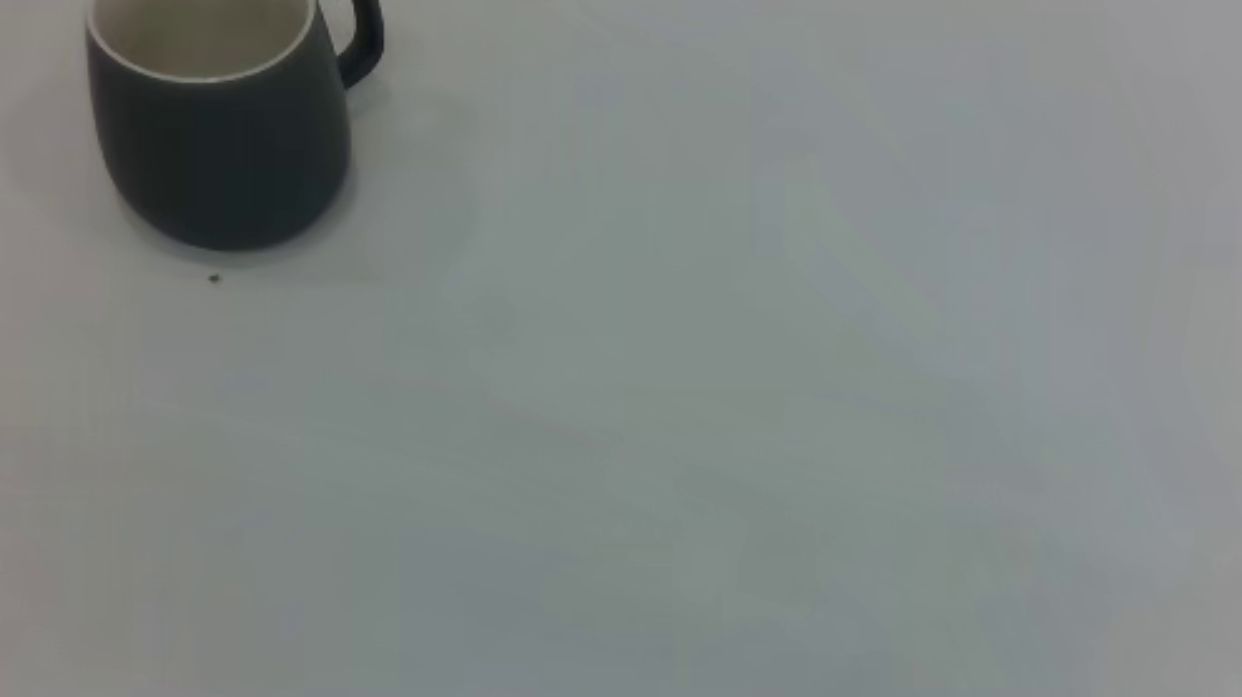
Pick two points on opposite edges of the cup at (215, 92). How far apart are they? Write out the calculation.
Real span ≈ 9.2 cm
Endpoints: (91, 78), (345, 108)
Apparent span = √((345 - 91)² + (108 - 78)²) = 256 px
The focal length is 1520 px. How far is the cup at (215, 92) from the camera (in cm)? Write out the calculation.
Distance = focal length × real span / apparent span = 1520 × 9.2 / 256 = 54.6 cm
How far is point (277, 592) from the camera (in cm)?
52.3
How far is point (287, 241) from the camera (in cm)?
60.3
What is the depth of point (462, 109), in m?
0.65
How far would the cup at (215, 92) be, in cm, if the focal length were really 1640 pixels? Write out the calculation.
Distance = focal length × real span / apparent span = 1640 × 9.2 / 256 = 58.9 cm
